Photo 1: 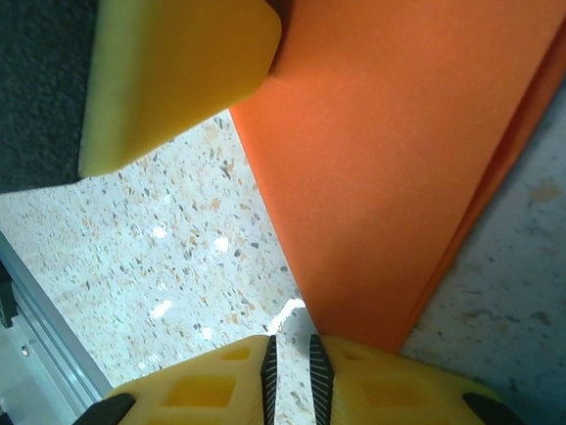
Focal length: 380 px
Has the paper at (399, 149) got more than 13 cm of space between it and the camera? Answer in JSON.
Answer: {"value": false}
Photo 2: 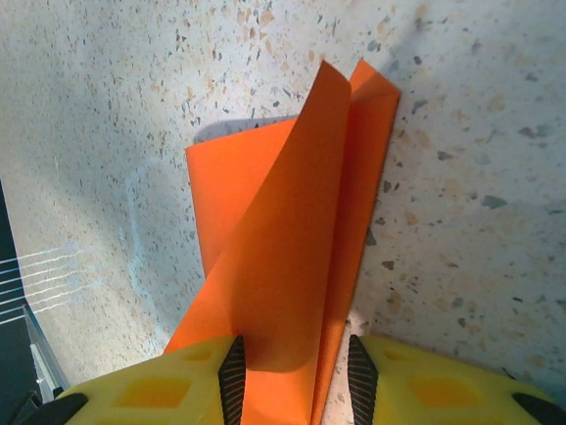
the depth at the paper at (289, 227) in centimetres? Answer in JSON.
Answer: {"value_cm": 7.6}
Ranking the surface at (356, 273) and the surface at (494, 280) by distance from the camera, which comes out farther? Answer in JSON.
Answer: {"value": "surface at (356, 273)"}
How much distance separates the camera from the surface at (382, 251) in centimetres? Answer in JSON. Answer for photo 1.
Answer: {"value_cm": 7.1}
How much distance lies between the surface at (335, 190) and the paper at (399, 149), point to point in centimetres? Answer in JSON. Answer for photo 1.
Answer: {"value_cm": 1.6}
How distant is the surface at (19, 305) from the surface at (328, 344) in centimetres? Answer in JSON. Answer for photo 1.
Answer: {"value_cm": 34.3}
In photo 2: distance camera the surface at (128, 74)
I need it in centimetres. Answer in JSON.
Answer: {"value_cm": 16.4}
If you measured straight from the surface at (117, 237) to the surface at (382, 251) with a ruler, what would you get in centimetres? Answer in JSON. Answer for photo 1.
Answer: {"value_cm": 11.6}
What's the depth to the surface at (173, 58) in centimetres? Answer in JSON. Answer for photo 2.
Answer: {"value_cm": 13.4}
